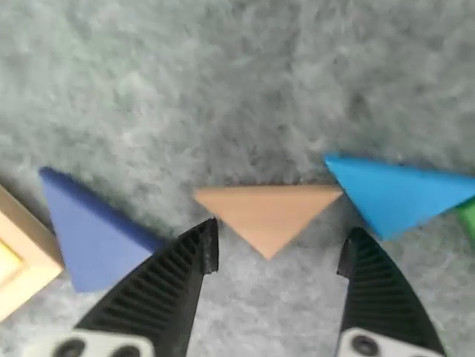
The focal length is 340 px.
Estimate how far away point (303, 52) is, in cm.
10.1
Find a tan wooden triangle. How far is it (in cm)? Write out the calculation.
Position in the image: (267, 212)
Opposite edges: (268, 185), (269, 258)
Span in the image = sqrt((269 - 268)^2 + (258 - 185)^2) = 73 px
Real span ≈ 2.6 cm
Depth = focal length * real span / span in the image = 340 * 2.6 / 73 = 12.1 cm
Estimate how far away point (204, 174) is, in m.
0.119
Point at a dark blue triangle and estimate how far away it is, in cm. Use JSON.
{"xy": [93, 234], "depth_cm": 12.3}
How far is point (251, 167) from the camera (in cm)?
11.6
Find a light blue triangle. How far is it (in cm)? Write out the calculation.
Position in the image: (393, 193)
Opposite edges: (388, 239), (401, 166)
Span in the image = sqrt((401 - 388)^2 + (239 - 166)^2) = 74 px
Real span ≈ 2.4 cm
Depth = focal length * real span / span in the image = 340 * 2.4 / 74 = 11.0 cm
